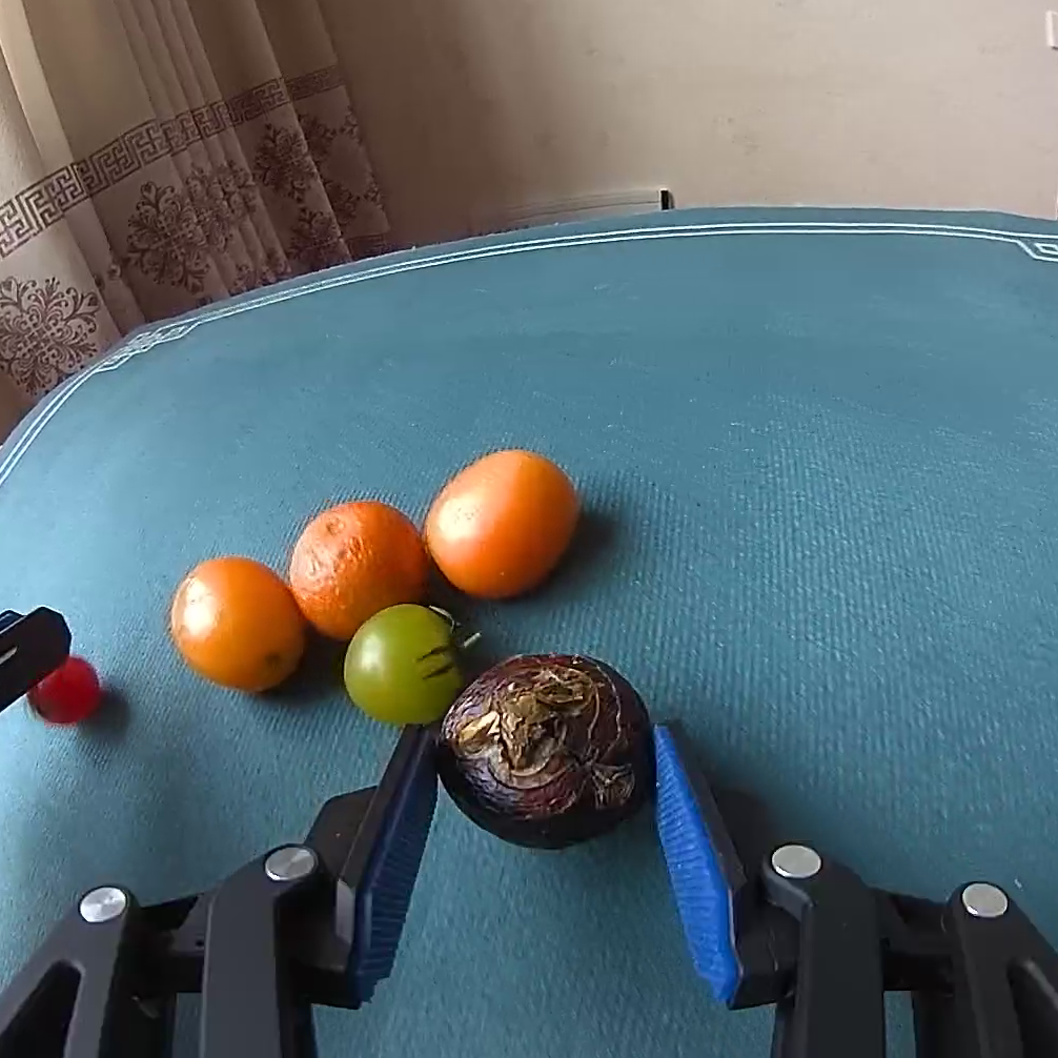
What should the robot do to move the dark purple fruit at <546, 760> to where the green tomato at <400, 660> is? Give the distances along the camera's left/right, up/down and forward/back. 3.3 cm left / 1.2 cm up / 3.8 cm forward
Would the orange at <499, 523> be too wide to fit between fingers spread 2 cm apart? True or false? true
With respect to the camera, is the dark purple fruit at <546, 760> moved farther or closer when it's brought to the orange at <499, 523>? farther
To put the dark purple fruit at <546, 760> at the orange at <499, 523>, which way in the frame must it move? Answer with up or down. up
